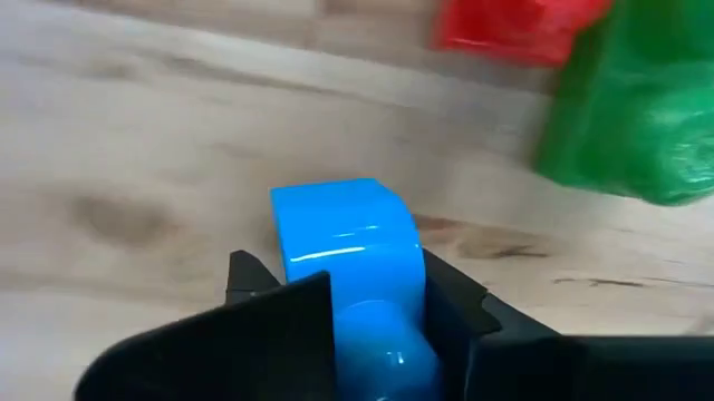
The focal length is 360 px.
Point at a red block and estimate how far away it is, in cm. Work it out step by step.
Pixel: (519, 28)
Edge pixels: (435, 33), (575, 33)
Apparent size = 575 - 435 = 140 px
Real size ≈ 3.2 cm
Distance = focal length · real size / apparent size = 360 · 3.2 / 140 = 8.2 cm
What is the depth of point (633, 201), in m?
0.121
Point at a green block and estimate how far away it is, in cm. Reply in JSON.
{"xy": [630, 111], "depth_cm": 8.1}
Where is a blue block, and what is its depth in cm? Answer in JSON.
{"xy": [351, 262], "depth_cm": 7.9}
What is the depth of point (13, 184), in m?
0.120
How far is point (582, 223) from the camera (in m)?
0.123
